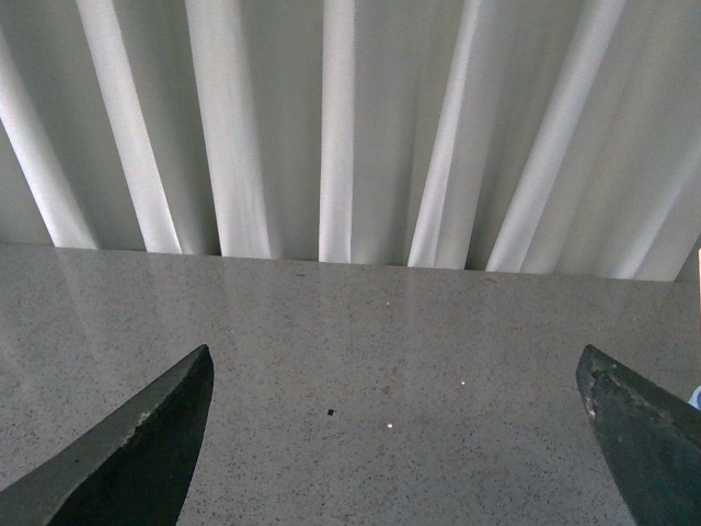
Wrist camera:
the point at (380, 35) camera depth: 19 in
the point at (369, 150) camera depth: 22 in
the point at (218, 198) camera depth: 24 in
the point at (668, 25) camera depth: 19 in
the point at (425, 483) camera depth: 15 in
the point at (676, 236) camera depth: 24 in
